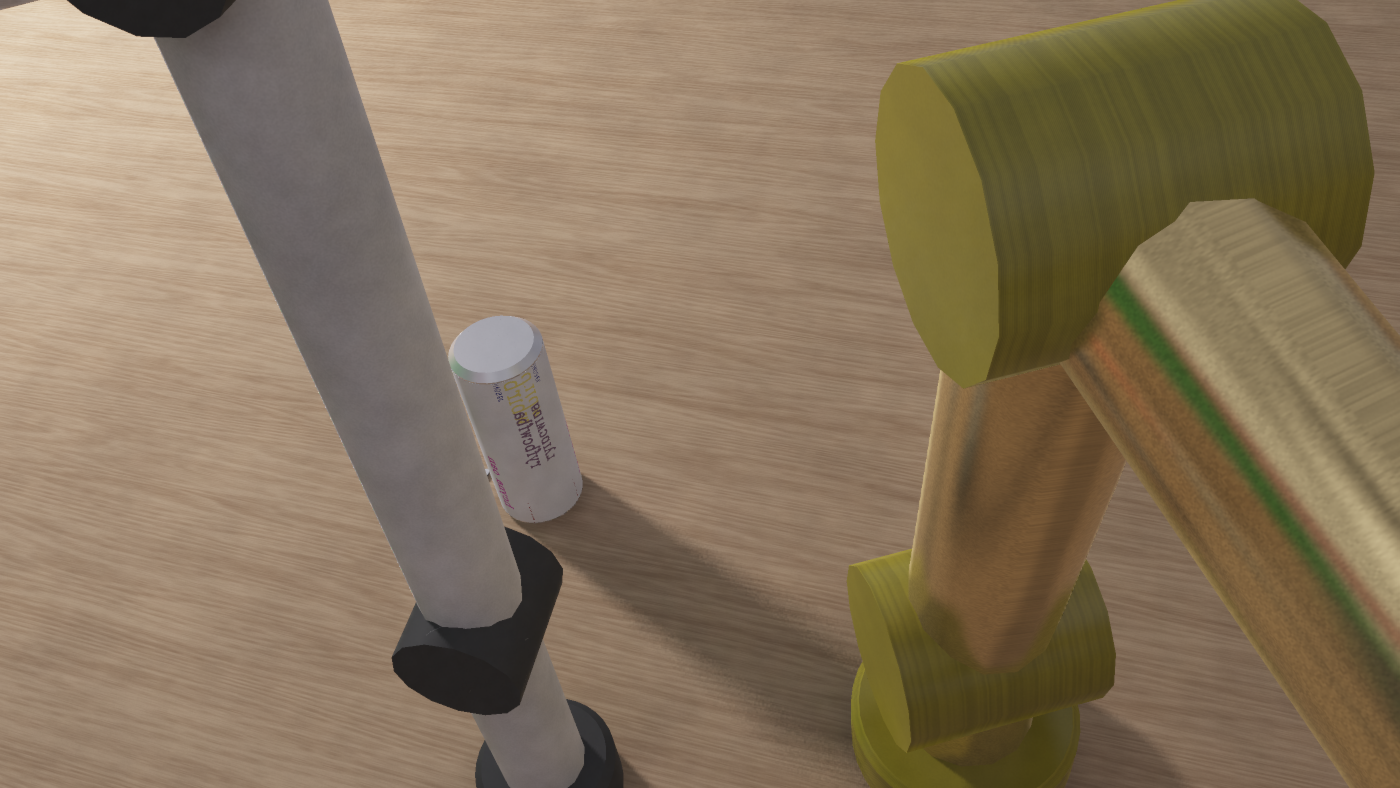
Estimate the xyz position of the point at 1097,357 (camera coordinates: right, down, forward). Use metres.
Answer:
(0.094, -0.009, 0.272)

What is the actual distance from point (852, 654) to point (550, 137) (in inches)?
22.39

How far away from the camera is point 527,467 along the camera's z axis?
2.208 ft

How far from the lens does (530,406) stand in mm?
642

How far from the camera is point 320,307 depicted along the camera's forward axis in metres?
0.32

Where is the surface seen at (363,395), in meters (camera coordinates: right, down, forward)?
(-0.101, 0.000, 0.347)

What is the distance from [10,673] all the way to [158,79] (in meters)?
0.69

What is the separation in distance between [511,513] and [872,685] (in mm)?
269

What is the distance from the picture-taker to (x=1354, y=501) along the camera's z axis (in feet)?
0.77

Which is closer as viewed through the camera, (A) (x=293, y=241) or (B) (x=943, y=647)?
(A) (x=293, y=241)

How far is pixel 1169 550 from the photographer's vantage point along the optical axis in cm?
65.6

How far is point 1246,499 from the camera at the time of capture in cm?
24.6

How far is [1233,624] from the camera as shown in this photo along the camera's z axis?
2.035 ft

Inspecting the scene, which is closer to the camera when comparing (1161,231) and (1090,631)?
(1161,231)

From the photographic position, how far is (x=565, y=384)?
2.617ft

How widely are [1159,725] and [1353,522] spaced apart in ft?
1.29

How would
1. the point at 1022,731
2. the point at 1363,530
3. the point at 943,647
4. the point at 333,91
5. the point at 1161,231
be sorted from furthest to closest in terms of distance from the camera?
the point at 1022,731 → the point at 943,647 → the point at 333,91 → the point at 1161,231 → the point at 1363,530

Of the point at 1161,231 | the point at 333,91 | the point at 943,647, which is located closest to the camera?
the point at 1161,231

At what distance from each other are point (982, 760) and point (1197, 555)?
30.7cm

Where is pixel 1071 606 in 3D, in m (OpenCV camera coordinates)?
(0.155, 0.089, 0.480)

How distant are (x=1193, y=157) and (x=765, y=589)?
1.466 ft

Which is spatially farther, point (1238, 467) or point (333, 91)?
point (333, 91)

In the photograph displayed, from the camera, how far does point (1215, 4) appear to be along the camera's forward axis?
277 mm
